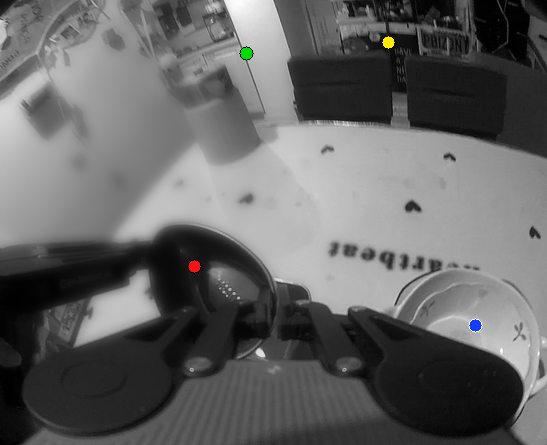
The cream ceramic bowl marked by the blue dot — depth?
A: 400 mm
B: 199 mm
B
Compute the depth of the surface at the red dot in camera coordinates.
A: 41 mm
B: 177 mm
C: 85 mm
B
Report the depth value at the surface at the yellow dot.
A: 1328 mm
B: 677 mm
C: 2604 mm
A
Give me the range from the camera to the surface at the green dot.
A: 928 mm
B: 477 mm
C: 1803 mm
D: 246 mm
C
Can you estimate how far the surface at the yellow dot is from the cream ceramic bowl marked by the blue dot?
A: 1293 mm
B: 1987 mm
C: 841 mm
B
